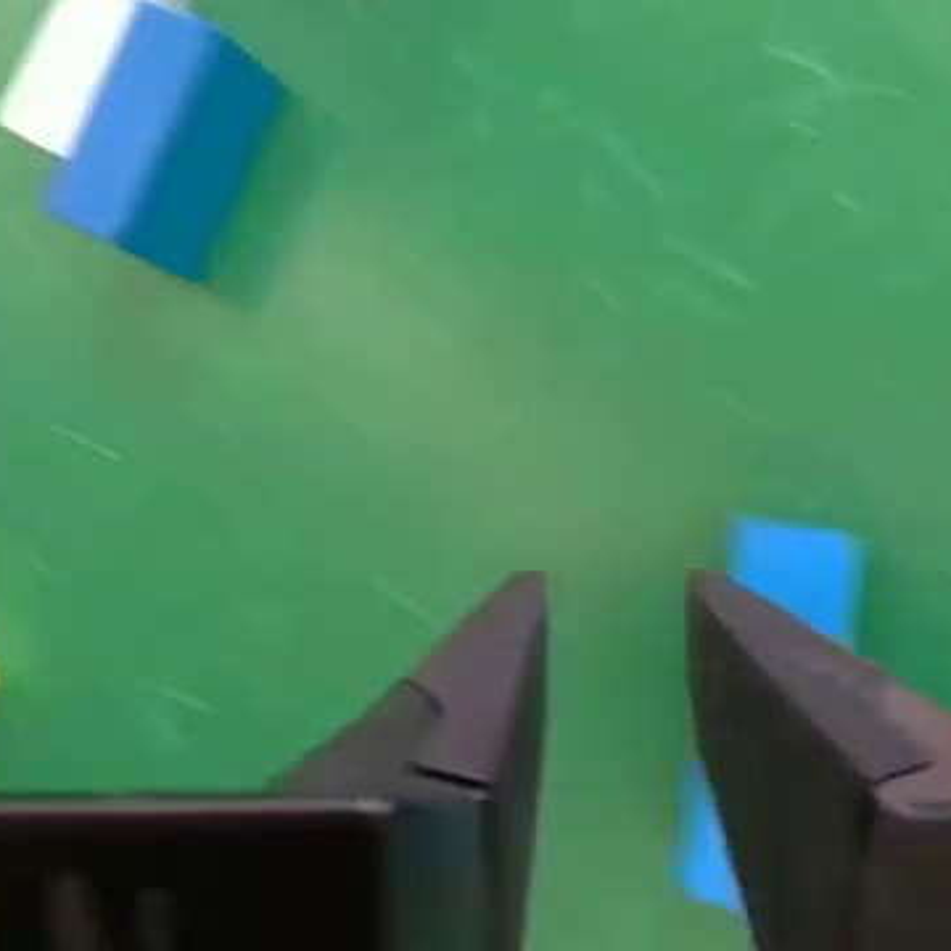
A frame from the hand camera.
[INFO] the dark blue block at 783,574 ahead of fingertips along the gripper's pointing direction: 58 mm
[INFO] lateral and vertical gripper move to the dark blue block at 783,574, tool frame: right 36 mm; down 24 mm
